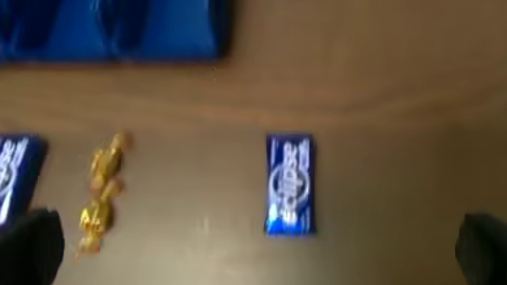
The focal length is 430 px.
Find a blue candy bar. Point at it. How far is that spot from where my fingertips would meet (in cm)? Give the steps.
Where the fingertips would meet: pixel (265, 211), depth ≈ 9.9 cm
Blue candy bar: pixel (290, 149), depth ≈ 33.9 cm
Forward = object depth − fingertip depth = 33.9 − 9.9 = 24.0 cm
Right of the fingertips ≈ 2.1 cm
Down from the fingertips ≈ 2.4 cm
Straight-line distance = √(forward² + right² + down²) = √(24.0² + 2.1² + 2.4²) = 24.2 cm
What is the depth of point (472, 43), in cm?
38.8
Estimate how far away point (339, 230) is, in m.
0.329
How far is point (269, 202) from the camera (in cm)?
32.2
